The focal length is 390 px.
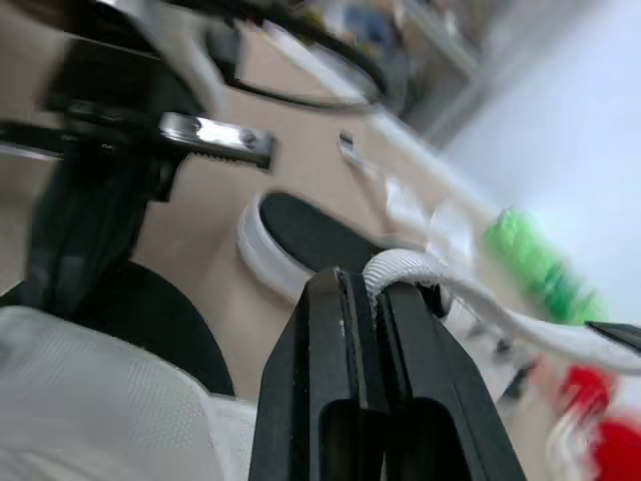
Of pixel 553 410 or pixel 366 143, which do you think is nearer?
pixel 553 410

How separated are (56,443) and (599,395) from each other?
1.330 ft

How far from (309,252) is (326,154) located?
177 mm

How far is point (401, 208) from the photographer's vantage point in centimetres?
39.5

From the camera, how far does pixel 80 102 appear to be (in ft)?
0.436

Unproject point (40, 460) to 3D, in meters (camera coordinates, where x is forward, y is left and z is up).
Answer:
(0.130, 0.093, -0.073)

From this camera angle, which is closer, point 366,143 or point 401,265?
point 401,265

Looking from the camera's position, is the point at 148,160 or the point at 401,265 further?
the point at 148,160

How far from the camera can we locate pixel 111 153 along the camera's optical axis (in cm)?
14.1

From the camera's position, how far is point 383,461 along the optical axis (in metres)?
0.060

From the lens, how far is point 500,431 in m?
0.057

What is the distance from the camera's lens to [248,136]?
5.93 inches

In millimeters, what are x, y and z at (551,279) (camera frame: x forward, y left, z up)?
(494, -290, -47)

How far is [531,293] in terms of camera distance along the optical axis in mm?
476

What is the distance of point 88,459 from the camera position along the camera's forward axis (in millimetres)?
135

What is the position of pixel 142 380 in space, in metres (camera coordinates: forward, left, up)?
(0.151, 0.069, -0.053)

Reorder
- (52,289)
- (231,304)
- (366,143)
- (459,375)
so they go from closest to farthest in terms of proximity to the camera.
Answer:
(459,375) < (52,289) < (231,304) < (366,143)

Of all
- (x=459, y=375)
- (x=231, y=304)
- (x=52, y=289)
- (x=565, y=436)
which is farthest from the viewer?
(x=565, y=436)

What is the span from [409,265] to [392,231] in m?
0.277

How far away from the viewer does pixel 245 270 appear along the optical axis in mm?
230

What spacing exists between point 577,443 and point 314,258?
256 millimetres

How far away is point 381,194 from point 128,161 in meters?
0.280
